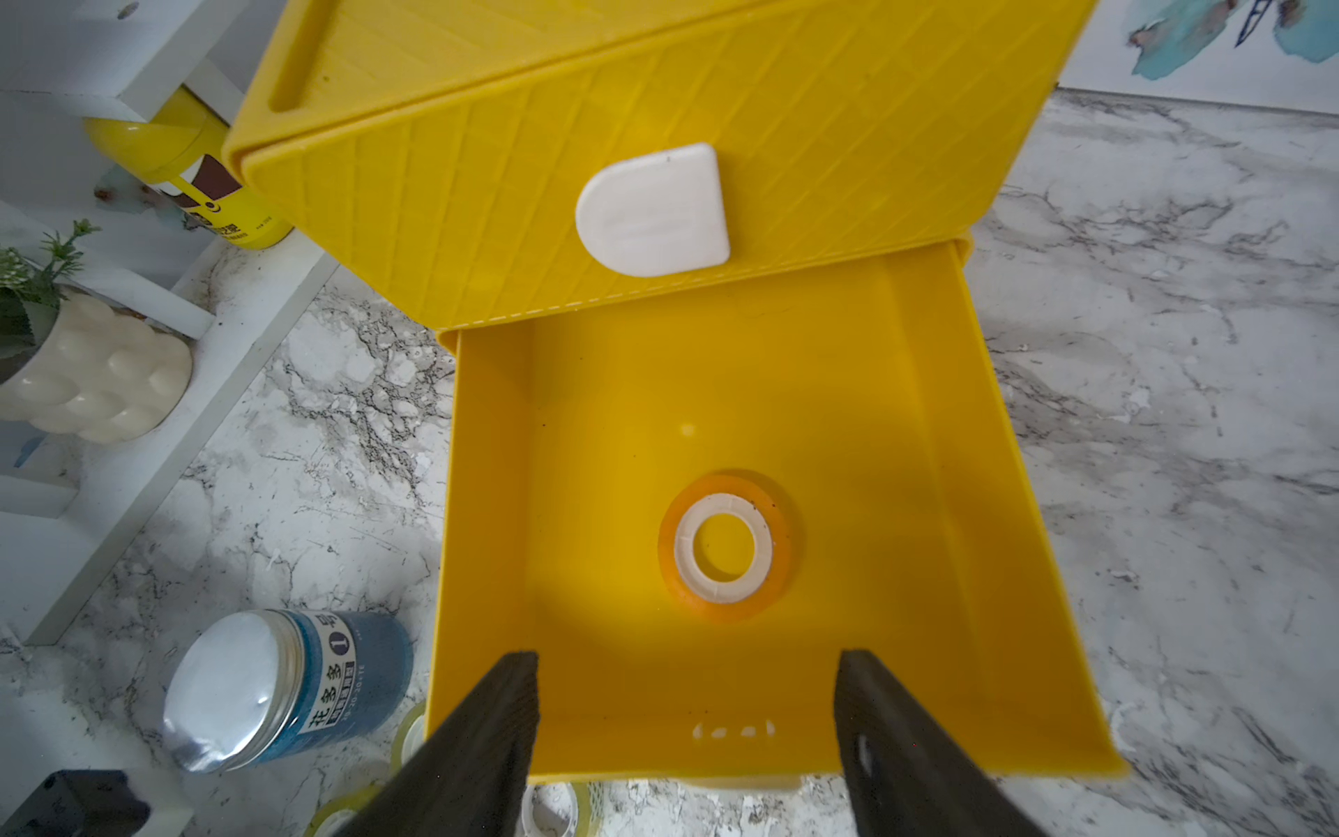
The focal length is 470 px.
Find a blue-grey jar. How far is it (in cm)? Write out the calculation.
Pixel: (286, 681)
Edge pixels: (266, 610), (302, 750)
Size in pixels = √((302 - 266)² + (750 - 610)²) = 145 px
Actual size ≈ 6.6 cm
Distance = focal length × actual size / size in pixels = 470 × 6.6 / 145 = 21.4 cm
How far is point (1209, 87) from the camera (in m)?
0.319
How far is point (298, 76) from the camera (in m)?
0.113
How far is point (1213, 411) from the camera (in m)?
0.246
